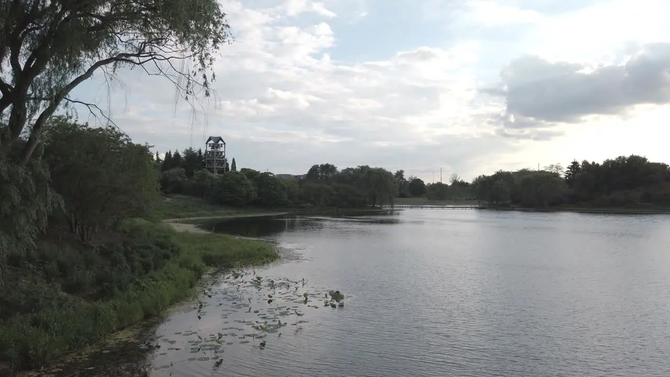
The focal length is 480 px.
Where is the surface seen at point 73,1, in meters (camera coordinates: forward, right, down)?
(10.55, -5.79, -4.14)

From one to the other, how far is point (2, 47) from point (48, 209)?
445 cm

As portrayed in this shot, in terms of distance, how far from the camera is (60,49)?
10.7m

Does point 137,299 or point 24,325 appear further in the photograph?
point 137,299

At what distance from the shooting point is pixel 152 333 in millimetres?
12938

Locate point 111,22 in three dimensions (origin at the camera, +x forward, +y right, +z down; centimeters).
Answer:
(1183, -554, -412)

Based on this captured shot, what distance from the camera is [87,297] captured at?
1470 centimetres

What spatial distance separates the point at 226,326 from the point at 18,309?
203 inches

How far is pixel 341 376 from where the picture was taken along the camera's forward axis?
10695 millimetres

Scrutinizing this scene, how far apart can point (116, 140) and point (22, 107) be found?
11245mm

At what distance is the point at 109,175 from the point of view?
2052cm

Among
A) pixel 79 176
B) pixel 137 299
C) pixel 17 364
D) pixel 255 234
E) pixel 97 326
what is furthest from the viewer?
pixel 255 234

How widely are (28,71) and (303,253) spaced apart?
2292 centimetres

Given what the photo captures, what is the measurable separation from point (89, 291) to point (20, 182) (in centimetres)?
524

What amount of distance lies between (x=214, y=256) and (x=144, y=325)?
13515 mm

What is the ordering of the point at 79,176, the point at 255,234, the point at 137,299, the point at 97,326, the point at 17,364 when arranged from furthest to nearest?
the point at 255,234
the point at 79,176
the point at 137,299
the point at 97,326
the point at 17,364

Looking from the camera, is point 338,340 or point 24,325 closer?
point 24,325

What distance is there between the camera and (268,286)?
65.3 ft

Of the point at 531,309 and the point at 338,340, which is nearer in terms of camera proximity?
the point at 338,340

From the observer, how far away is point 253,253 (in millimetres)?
28906

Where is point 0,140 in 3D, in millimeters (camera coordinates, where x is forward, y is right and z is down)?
(11016, -7725, -1105)

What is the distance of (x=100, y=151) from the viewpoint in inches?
803

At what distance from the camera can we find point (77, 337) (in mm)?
11375
